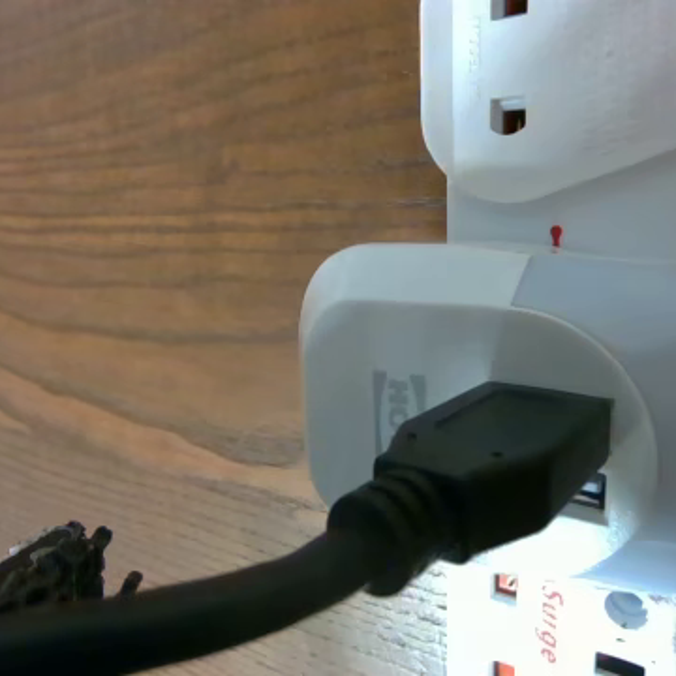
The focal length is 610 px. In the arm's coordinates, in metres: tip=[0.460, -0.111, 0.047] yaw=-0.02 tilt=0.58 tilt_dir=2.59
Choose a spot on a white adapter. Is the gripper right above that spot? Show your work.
White adapter: at (434, 318)
Where the gripper would land: (503, 449)
Gap right in the picture ≈ 0.010 m, ignoring height (the point only appears left of the landing spot because of the viewpoint)
Gap up in the picture ≈ 0.038 m
Picture right, in the arm's axes = (cos(yaw), sin(yaw)) = (cos(-0.02), sin(-0.02)) = (1.000, -0.020)
Picture up, in the arm's axes = (-sin(yaw), cos(yaw)) = (0.020, 1.000)
Move = gap right × picture right + gap up × picture up = 0.010 × (1.000, -0.020) + 0.038 × (0.020, 1.000) = (0.011, 0.038) m
New position = tip + move = (0.460, -0.111) + (0.011, 0.038) = (0.471, -0.073) m
Distance to move = √(0.011² + 0.038²) = 0.040 m
Lined up (within 0.02 m)? 0.040 ≥ 0.02, so no
